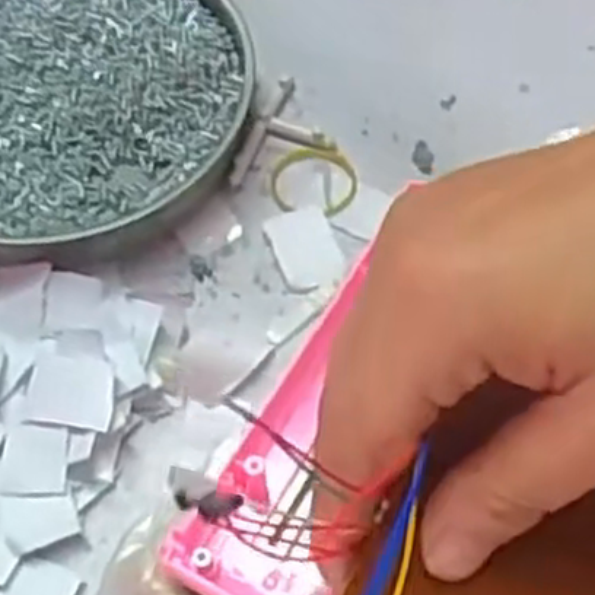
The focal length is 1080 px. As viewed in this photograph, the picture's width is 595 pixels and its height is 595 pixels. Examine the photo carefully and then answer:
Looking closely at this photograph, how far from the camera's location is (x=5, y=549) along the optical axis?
30.0 cm

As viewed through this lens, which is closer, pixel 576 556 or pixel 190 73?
pixel 576 556

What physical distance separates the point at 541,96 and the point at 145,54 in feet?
0.47

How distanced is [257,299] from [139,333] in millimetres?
43

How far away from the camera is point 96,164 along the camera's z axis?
37.1 centimetres

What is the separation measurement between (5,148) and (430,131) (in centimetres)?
14.9

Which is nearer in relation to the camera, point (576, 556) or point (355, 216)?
point (576, 556)

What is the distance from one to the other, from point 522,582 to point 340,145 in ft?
0.60

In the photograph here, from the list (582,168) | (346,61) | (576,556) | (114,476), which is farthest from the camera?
(346,61)

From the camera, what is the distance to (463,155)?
377 mm

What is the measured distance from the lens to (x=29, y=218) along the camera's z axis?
0.35 metres

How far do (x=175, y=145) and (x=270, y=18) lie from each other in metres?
0.07

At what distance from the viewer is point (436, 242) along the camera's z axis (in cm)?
21.2

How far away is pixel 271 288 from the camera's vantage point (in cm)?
34.9

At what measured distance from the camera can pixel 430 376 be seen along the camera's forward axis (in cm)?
20.9

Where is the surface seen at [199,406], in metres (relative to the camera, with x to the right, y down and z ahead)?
(-0.030, 0.033, 0.327)

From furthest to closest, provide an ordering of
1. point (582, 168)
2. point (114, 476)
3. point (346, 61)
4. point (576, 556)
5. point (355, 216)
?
point (346, 61), point (355, 216), point (114, 476), point (576, 556), point (582, 168)

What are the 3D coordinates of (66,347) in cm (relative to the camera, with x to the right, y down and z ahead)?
(-6.9, 1.5, 32.2)

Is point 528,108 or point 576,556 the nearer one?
point 576,556

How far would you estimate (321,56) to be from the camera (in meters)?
0.40

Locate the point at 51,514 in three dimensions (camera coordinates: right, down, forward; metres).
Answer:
(-0.069, 0.060, 0.303)

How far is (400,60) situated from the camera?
0.40 meters
